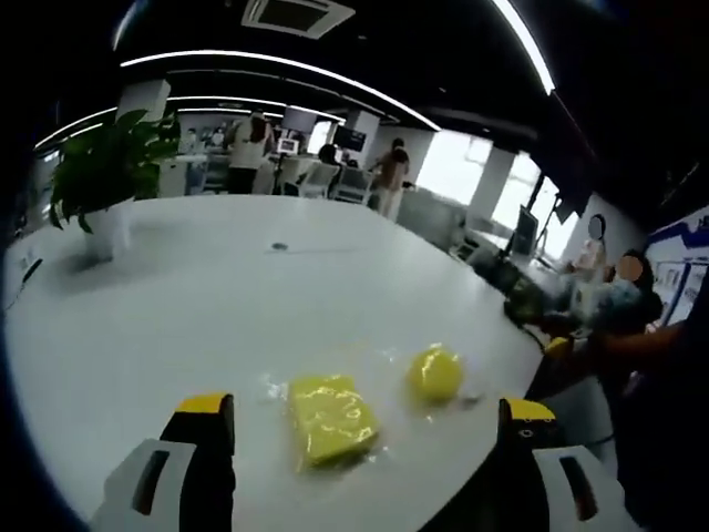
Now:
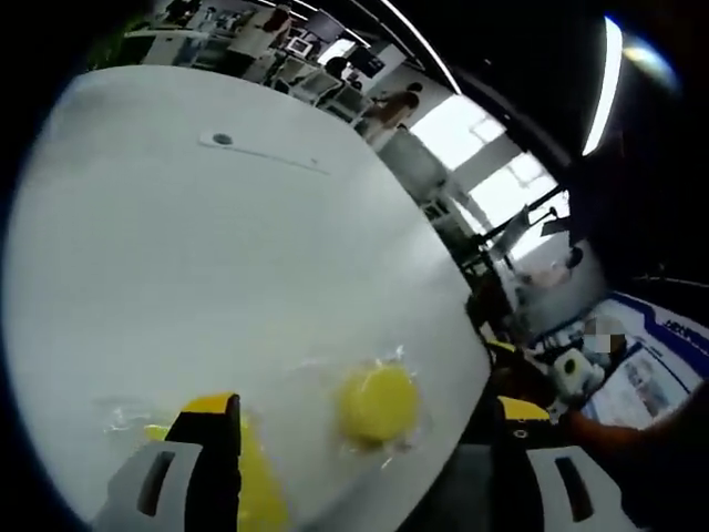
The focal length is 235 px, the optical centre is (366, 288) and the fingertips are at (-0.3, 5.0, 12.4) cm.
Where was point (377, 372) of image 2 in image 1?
[435, 353]
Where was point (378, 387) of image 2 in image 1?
[438, 362]
